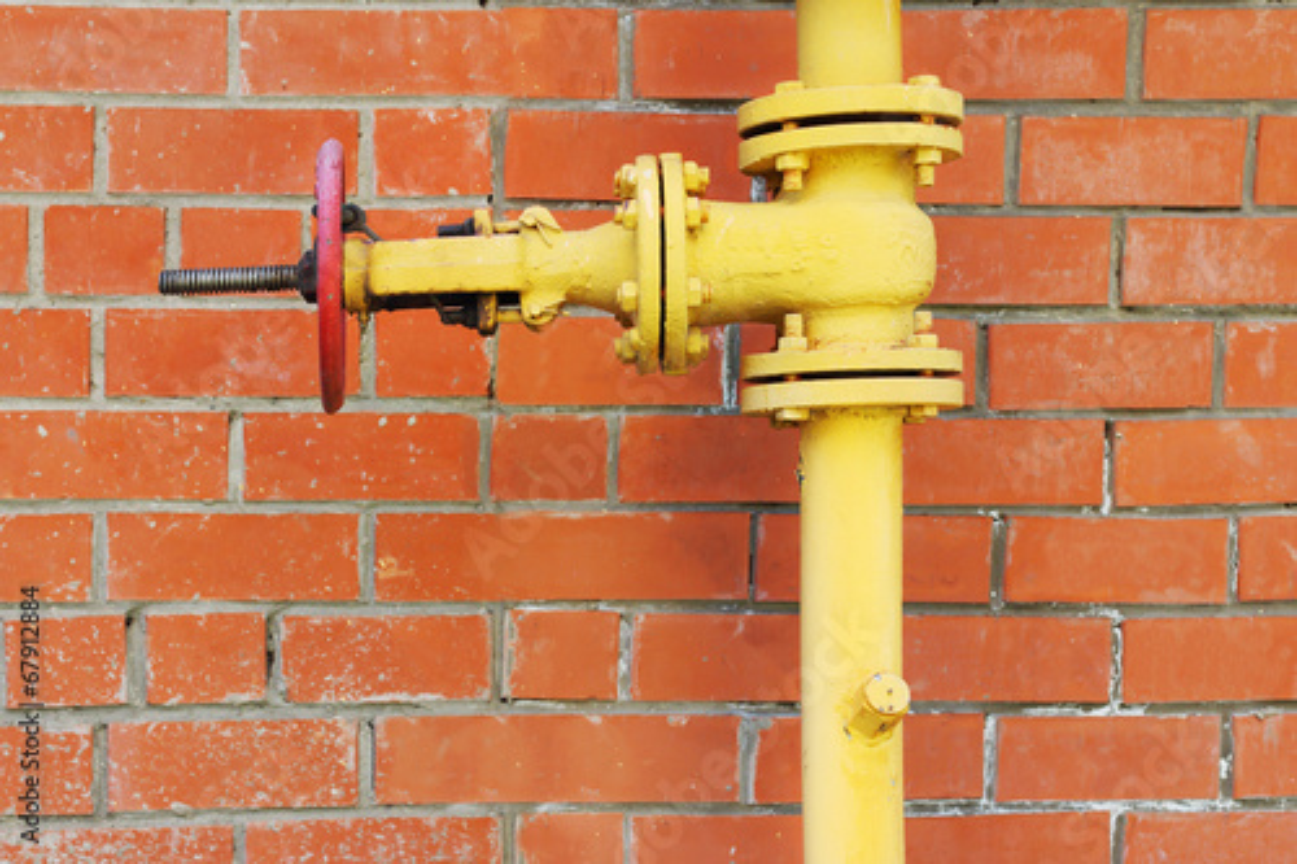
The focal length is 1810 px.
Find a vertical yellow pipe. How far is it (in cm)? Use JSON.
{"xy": [849, 634], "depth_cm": 184.1}
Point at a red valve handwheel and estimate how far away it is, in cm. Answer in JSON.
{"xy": [330, 278], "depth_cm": 166.9}
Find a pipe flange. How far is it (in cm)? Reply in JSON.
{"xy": [647, 265], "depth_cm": 173.2}
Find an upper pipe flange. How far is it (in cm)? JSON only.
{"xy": [849, 125], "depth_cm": 178.3}
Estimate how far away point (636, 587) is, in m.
2.183
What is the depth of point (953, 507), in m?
2.194
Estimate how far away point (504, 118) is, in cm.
215.9
